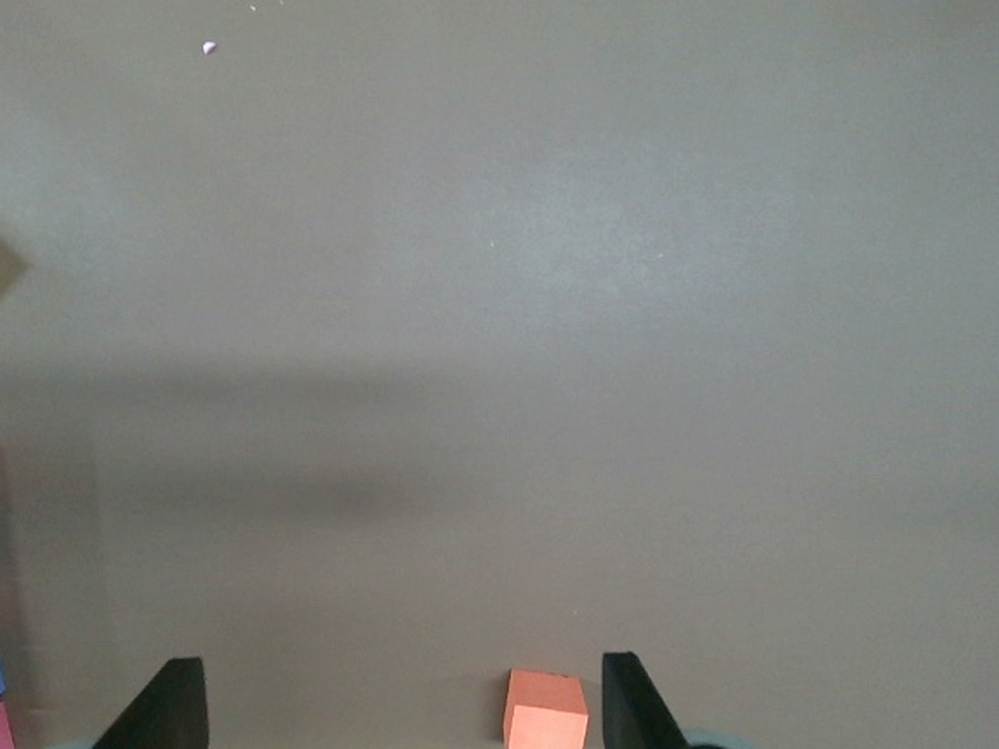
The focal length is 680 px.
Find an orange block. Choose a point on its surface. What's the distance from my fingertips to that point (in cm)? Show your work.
Where the fingertips would meet: at (406, 663), depth ≈ 16.4 cm
Orange block: at (548, 723), depth ≈ 55.5 cm
Forward = object depth - fingertip depth = 55.5 - 16.4 = 39.1 cm
Right of the fingertips ≈ 9.2 cm
Down from the fingertips ≈ 19.4 cm
Straight-line distance = sqrt(forward^2 + right^2 + down^2) = sqrt(39.1^2 + 9.2^2 + 19.4^2) = 44.6 cm
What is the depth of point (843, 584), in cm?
58.6
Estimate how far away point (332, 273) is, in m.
0.553
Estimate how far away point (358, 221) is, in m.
0.545
